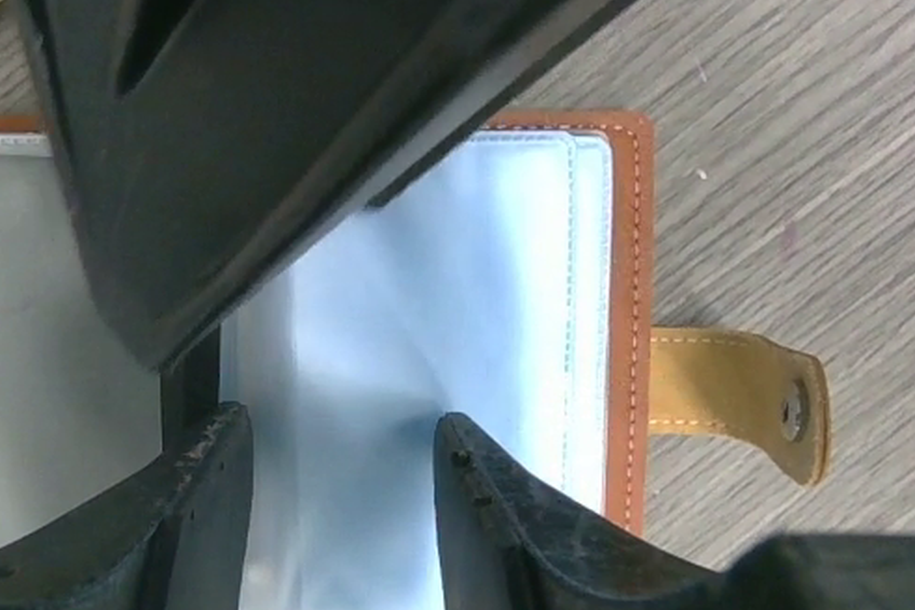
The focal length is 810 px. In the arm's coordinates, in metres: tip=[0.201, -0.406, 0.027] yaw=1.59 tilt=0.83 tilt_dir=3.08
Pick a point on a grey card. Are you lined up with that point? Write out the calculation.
Grey card: at (30, 403)
Where the gripper would land if lowered vertically: (336, 425)
Error right in the image ≈ -0.058 m
Error up in the image ≈ 0.004 m
Image right, in the arm's axes = (cos(yaw), sin(yaw)) = (cos(1.59), sin(1.59)) = (-0.019, 1.000)
Image up, in the arm's axes = (-sin(yaw), cos(yaw)) = (-1.000, -0.019)
Move = error right × image right + error up × image up = -0.058 × (-0.019, 1.000) + 0.004 × (-1.000, -0.019) = (-0.003, -0.058) m
New position = tip + move = (0.201, -0.406) + (-0.003, -0.058) = (0.198, -0.464) m
Length of the move = √((-0.003)² + (-0.058)²) = 0.058 m
Lined up (within 0.02 m)? 0.058 ≥ 0.02, so no
